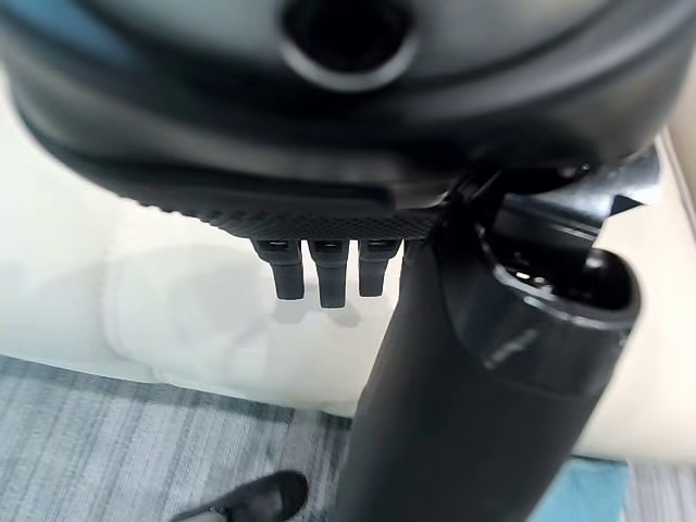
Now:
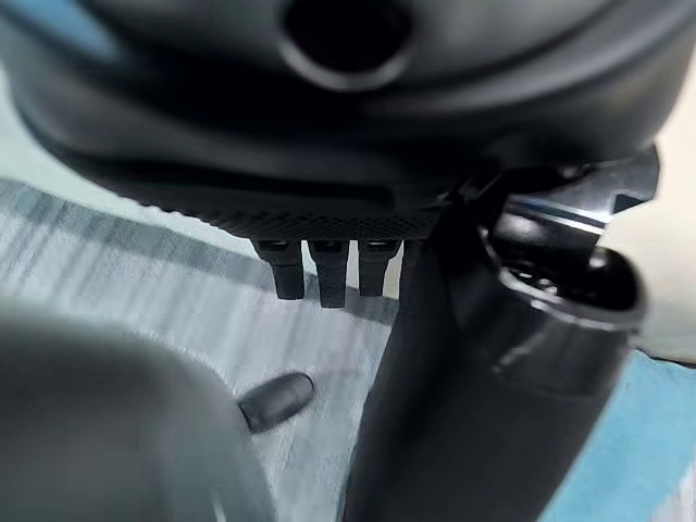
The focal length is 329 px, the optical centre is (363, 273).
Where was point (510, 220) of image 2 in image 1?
moved
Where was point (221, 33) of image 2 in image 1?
on the gripper
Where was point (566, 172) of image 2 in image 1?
on the gripper
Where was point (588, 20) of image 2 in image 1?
on the gripper
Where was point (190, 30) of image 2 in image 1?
on the gripper
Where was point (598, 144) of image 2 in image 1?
on the gripper
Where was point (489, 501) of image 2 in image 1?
on the gripper
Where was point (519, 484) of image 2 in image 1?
on the gripper
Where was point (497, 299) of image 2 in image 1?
on the gripper
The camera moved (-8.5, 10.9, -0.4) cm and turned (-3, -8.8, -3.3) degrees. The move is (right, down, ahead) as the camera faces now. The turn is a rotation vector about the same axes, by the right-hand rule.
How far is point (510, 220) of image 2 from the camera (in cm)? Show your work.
Match in image 1: it moved, so can't triangulate
Depth by eye ≈ 6.2 cm
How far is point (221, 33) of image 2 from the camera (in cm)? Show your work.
Match in image 1: it moves with the camera, so can't triangulate
Depth by eye ≈ 4.3 cm
